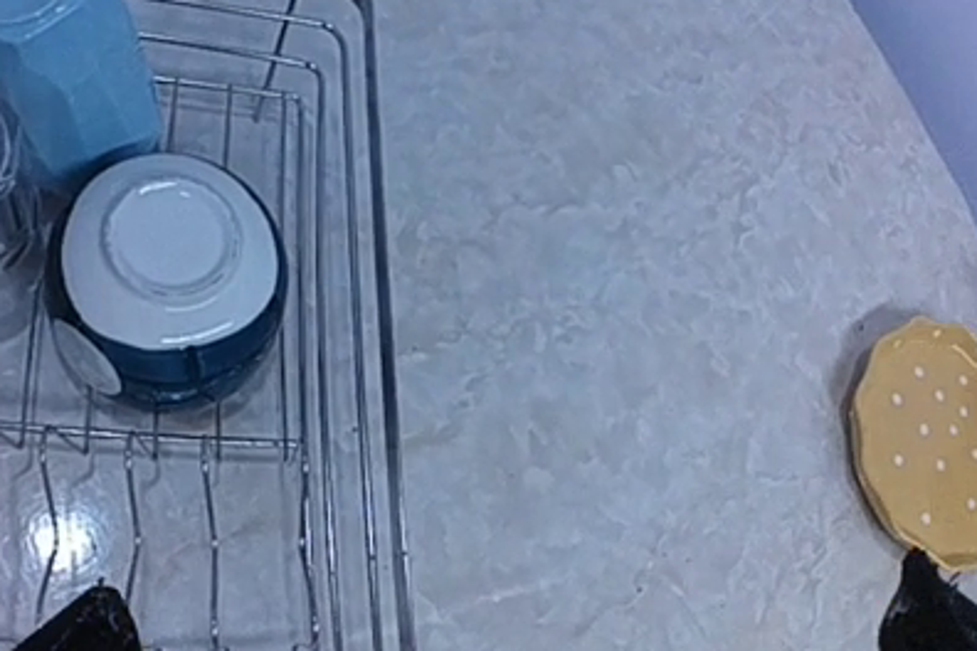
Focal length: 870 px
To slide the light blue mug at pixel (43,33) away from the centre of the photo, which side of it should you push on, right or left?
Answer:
Right
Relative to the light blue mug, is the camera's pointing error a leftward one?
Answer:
No
